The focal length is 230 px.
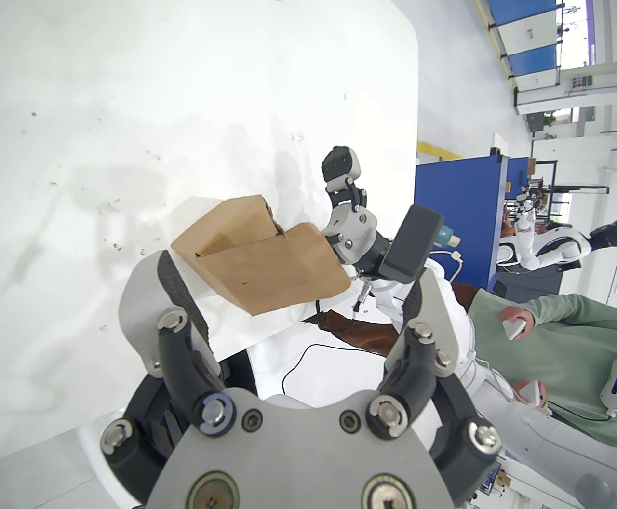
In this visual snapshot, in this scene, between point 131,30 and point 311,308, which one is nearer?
point 131,30

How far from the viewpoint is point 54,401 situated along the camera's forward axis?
0.600ft

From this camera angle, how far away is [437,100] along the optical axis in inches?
87.08

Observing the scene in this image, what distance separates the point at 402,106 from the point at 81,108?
0.574m

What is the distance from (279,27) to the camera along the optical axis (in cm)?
27.7

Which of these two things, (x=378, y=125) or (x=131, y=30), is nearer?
(x=131, y=30)

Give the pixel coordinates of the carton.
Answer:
(261, 261)

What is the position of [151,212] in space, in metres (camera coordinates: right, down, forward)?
(-0.143, -0.046, 0.219)

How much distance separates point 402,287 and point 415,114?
1.577ft

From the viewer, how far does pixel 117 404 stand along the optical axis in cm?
21.9

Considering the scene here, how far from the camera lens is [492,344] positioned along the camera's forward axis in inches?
27.87

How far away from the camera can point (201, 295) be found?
264 millimetres

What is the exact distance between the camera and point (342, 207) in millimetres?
295

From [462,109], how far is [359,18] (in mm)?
3320

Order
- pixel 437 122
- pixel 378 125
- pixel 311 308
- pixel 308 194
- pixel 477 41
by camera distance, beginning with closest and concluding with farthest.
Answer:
pixel 308 194 → pixel 311 308 → pixel 378 125 → pixel 437 122 → pixel 477 41

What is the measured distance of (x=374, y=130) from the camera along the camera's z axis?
44.9 centimetres

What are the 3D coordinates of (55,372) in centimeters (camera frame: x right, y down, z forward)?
(-21.2, 9.7, 18.2)

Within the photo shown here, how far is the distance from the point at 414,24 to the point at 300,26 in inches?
93.38
